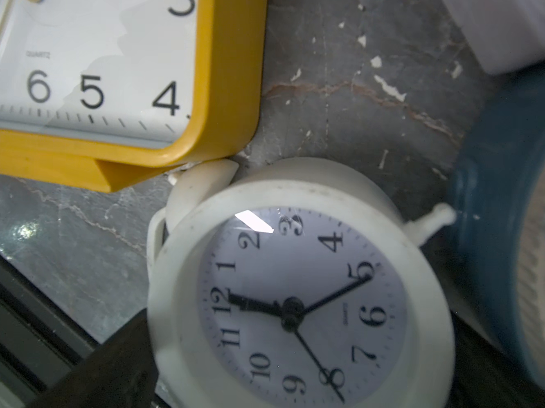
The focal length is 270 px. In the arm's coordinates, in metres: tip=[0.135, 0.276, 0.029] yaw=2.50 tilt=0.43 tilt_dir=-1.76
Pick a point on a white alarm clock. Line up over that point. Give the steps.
White alarm clock: pixel (300, 311)
Going straight down, the gripper lands at: (295, 319)
Gap right in the picture ≈ 0.004 m
Gap up in the picture ≈ 0.009 m
Picture right, in the arm's axes = (cos(yaw), sin(yaw)) = (cos(2.50), sin(2.50)) = (-0.801, 0.598)
Picture up, in the arm's axes = (-sin(yaw), cos(yaw)) = (-0.598, -0.801)
Move = gap right × picture right + gap up × picture up = 0.004 × (-0.801, 0.598) + 0.009 × (-0.598, -0.801) = (-0.009, -0.005) m
New position = tip + move = (0.135, 0.276) + (-0.009, -0.005) = (0.126, 0.271) m
Distance to move = √((-0.009)² + (-0.005)²) = 0.010 m
Already lined up (within 0.02 m)? 0.010 < 0.02, so yes
